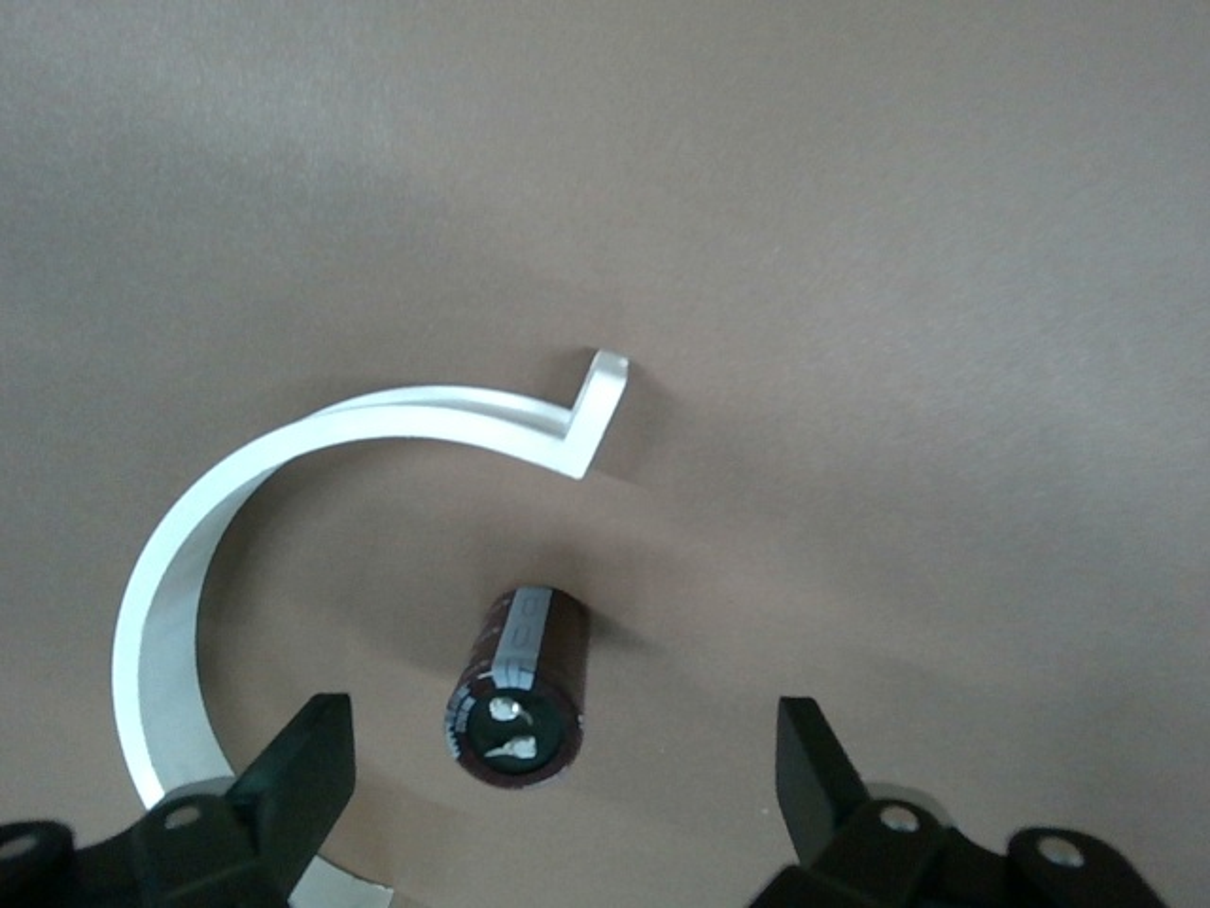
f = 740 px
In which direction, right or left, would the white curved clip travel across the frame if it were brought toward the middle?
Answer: right
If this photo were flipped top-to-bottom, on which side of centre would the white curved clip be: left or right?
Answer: left
